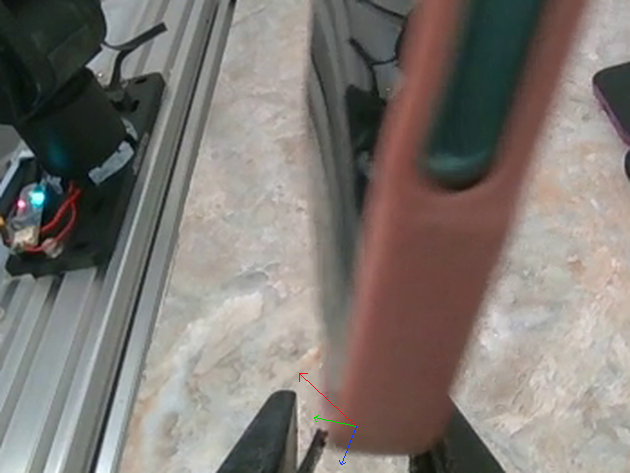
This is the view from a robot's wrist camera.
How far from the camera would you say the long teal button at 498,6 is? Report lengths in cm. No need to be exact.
4
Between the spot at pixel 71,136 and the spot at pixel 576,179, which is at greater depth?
spot at pixel 71,136
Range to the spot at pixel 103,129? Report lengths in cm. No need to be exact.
47
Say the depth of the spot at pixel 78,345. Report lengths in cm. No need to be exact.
40
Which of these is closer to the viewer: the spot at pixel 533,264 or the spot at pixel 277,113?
spot at pixel 533,264
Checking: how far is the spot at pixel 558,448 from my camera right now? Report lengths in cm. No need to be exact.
28
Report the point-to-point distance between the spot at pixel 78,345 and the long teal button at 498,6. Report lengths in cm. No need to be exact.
39
